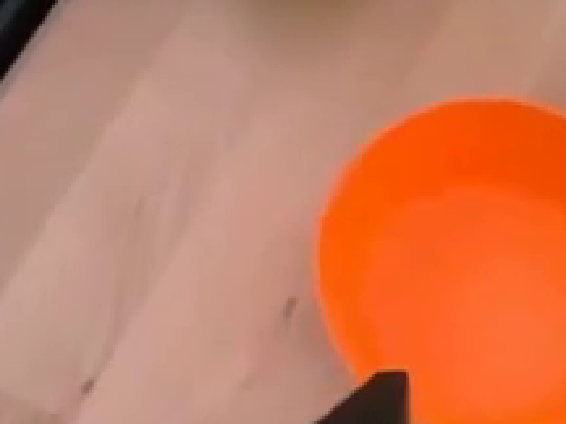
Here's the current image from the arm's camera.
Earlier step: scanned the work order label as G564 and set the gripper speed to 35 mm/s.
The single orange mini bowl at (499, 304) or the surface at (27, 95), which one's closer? Pretty sure it's the single orange mini bowl at (499, 304).
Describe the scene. An orange bowl sits on a light wooden surface, cut off by the right edge of the view. A black gripper tip pokes in at the bottom, and a blurry object is just visible at the top. The picture is somewhat blurred.
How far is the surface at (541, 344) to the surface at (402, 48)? Around 0.138 m.
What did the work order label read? G564
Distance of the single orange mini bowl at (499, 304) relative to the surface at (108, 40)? Roughly 0.193 m in a straight line.
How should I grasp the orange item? Pinch its rim gently, with one finger inside and one outside.
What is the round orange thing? A bowl
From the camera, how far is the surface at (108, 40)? 0.372 m.
